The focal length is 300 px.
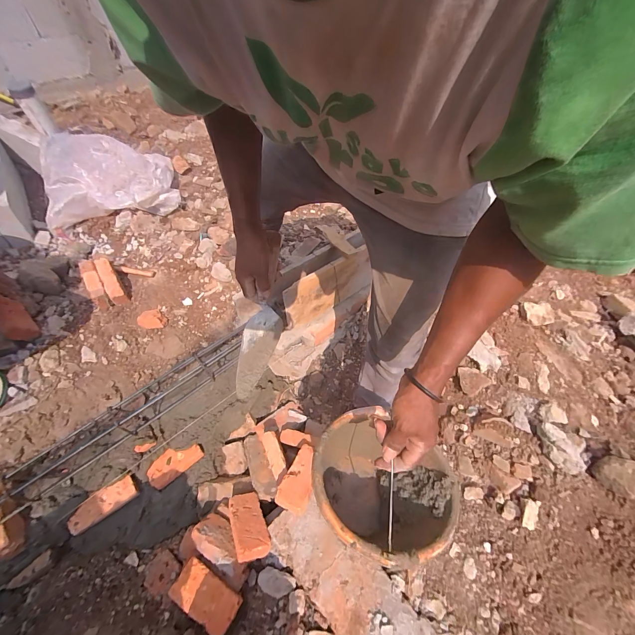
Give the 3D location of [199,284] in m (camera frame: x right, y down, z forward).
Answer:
(-0.446, -0.125, 1.124)

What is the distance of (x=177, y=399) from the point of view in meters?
0.943

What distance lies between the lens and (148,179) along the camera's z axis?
43.16 inches

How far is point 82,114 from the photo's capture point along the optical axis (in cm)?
153.8

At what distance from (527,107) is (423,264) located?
34.8cm

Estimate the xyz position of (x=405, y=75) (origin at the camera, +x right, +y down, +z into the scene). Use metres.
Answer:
(0.054, -0.147, 0.181)

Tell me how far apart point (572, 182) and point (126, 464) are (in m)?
1.053

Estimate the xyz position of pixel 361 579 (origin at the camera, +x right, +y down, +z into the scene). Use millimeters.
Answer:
(97, 587, 667)

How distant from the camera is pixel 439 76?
0.174 meters

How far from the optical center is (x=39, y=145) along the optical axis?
1.182 metres

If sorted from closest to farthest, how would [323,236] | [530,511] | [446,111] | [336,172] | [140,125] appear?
[446,111], [336,172], [530,511], [323,236], [140,125]

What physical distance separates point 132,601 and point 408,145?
41.46 inches

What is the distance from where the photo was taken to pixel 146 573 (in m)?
0.747

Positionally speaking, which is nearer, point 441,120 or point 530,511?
point 441,120

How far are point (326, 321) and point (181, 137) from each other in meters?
1.271

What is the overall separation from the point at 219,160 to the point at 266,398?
29.75 inches

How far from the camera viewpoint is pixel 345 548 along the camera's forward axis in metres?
0.699

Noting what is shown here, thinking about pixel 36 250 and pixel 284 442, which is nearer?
pixel 284 442

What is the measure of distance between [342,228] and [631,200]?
4.186 feet

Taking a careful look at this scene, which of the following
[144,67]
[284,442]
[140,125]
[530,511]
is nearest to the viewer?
[144,67]

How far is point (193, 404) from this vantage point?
960 mm

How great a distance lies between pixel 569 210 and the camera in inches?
8.14

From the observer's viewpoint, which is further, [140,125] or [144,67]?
[140,125]
